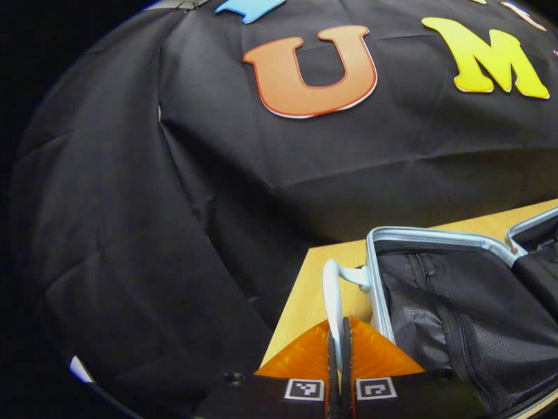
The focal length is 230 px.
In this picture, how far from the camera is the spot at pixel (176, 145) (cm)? Its depth is about 54 centimetres.
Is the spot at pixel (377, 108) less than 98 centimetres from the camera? yep
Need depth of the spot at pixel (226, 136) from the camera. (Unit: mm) 508 millimetres or so.
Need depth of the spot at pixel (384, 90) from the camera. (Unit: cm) 38 centimetres, roughly.
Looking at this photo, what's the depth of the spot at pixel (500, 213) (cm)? Depth: 34 centimetres.
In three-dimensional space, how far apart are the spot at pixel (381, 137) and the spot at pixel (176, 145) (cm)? Around 51 centimetres, point to point.
